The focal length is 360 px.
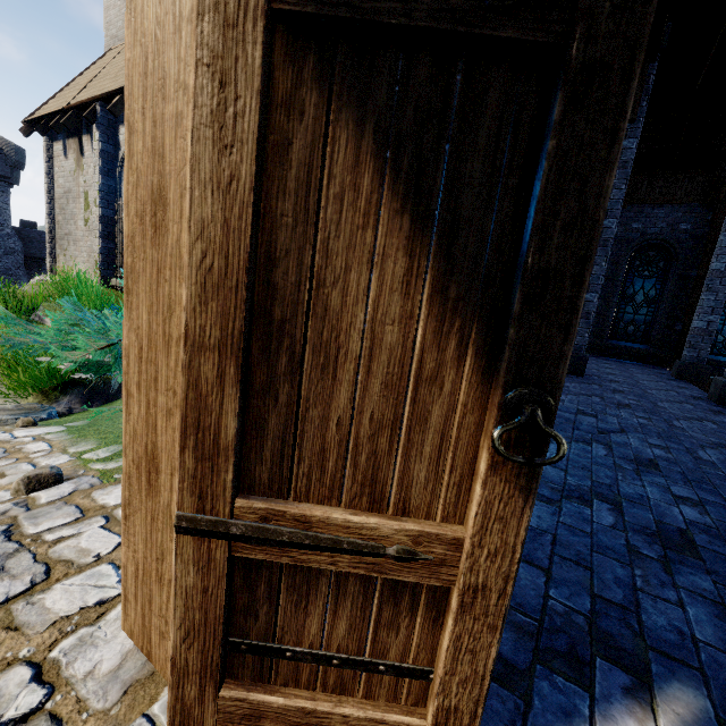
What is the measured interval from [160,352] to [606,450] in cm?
422

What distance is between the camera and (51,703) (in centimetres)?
105

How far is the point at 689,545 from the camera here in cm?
225

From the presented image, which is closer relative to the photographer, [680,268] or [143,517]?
[143,517]

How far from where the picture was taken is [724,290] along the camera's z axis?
33.0 ft

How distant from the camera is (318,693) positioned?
3.26 feet

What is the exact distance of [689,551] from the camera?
2.18 metres

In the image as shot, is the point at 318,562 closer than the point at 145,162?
Yes

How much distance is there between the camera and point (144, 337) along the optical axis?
103 centimetres

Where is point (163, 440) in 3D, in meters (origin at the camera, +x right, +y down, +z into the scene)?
(-0.57, 0.22, 1.03)

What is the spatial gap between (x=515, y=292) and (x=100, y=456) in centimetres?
297

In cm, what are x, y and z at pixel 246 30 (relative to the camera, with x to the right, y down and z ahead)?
(-22, -62, 68)

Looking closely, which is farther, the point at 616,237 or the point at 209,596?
the point at 616,237

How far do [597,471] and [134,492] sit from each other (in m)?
3.50

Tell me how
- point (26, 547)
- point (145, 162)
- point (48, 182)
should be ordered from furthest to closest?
point (48, 182) > point (26, 547) > point (145, 162)

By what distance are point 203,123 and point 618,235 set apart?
57.6 ft

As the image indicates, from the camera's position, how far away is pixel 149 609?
1171 millimetres

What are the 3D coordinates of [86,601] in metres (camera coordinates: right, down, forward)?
(-1.05, 0.91, 1.38)

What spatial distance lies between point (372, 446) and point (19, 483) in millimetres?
2365

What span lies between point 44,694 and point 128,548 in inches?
16.5

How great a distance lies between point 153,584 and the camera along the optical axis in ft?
3.74

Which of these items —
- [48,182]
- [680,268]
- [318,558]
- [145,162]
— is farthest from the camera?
[48,182]

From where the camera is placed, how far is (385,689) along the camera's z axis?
986mm
